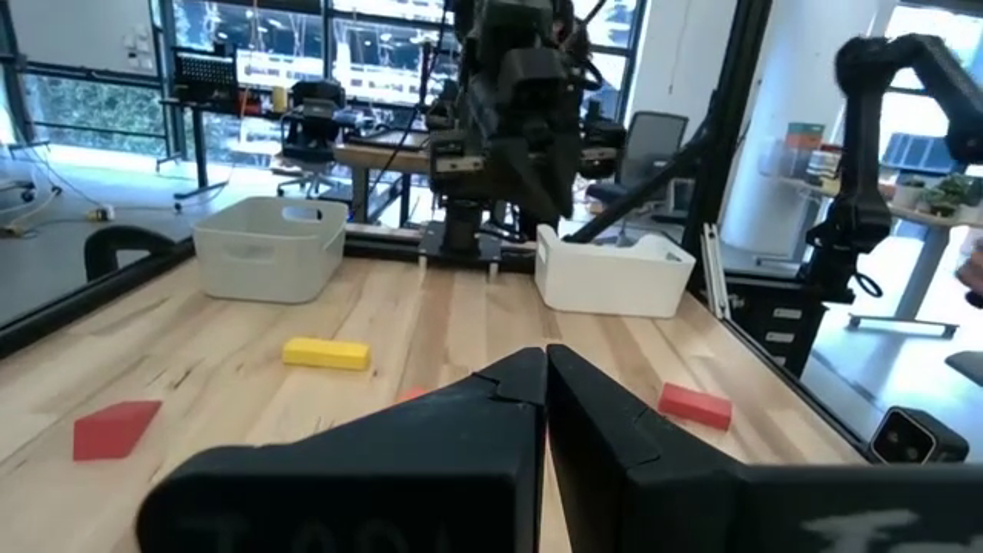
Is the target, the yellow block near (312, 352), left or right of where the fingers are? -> Left, I think.
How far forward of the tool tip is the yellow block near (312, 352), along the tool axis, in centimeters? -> 30.4 cm ahead.
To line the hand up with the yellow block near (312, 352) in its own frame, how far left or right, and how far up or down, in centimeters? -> It's 17.8 cm left and 15.9 cm down in the gripper's frame.
